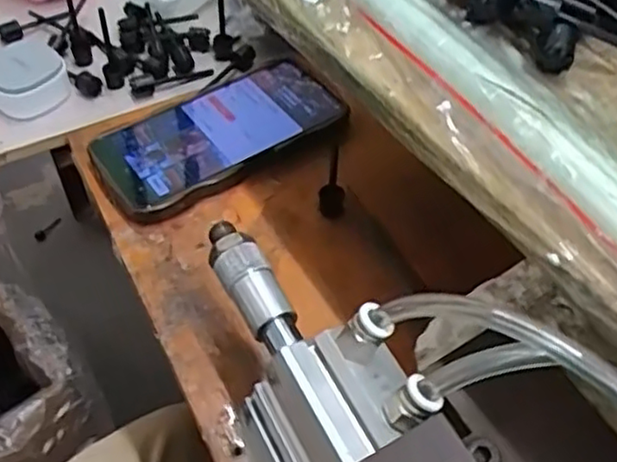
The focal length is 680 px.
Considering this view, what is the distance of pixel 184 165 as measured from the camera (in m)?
0.426

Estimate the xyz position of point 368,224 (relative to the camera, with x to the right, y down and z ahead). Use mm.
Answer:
(36, -4, 416)

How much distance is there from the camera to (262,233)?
414mm

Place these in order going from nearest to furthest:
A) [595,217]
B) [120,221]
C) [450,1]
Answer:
[595,217] → [450,1] → [120,221]

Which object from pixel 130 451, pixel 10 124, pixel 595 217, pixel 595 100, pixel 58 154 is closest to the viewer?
pixel 595 217

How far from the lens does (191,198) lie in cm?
41.3

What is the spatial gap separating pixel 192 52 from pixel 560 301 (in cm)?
32.5

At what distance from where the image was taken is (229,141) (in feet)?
1.446

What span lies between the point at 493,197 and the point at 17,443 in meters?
0.513

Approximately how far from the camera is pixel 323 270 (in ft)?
1.348

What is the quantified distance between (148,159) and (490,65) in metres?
0.230

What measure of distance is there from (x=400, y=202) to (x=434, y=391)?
0.230 metres

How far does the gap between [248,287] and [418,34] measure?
0.433 feet

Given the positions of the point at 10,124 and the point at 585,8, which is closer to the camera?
the point at 585,8

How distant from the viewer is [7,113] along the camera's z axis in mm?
462

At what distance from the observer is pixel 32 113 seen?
0.462 metres

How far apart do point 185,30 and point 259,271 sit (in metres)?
0.287

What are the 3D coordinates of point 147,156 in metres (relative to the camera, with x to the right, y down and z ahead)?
(-0.102, -0.048, 0.427)

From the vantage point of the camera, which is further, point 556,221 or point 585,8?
point 585,8

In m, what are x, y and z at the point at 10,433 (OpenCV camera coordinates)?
(-0.266, 0.182, 0.589)

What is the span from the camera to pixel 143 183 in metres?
0.411

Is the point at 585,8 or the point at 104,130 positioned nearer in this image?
the point at 585,8

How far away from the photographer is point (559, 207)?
240mm
